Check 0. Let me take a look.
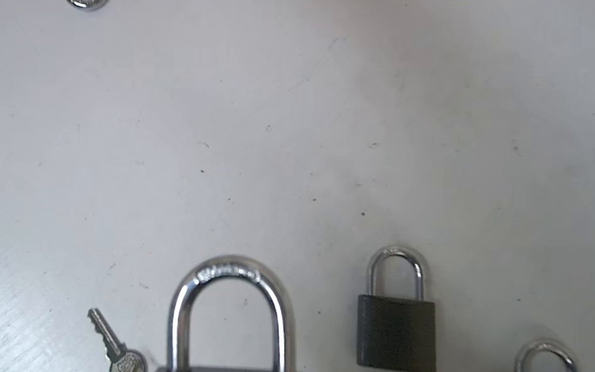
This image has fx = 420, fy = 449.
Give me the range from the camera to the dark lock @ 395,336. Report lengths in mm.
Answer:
About 189 millimetres.
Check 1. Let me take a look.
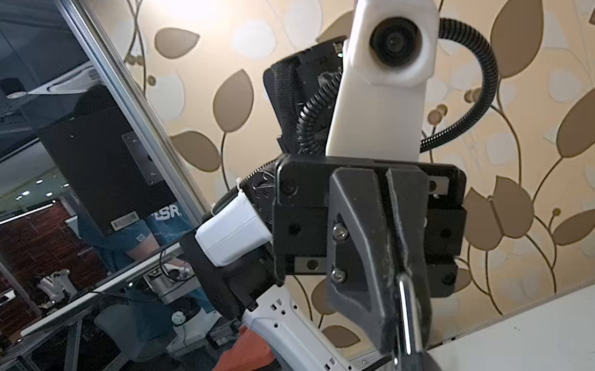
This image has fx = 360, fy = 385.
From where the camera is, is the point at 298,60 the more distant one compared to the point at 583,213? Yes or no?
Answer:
No.
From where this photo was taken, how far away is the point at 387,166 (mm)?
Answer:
About 175 millimetres.
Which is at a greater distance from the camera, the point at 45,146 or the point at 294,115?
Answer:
The point at 45,146.
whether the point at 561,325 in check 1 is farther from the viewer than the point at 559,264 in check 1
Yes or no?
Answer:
No.
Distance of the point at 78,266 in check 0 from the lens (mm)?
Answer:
About 188 millimetres.
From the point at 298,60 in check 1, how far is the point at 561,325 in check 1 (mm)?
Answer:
About 638 millimetres.
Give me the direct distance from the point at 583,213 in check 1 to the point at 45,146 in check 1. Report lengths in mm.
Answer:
About 1065 millimetres.
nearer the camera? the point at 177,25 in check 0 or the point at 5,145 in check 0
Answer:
The point at 5,145 in check 0.
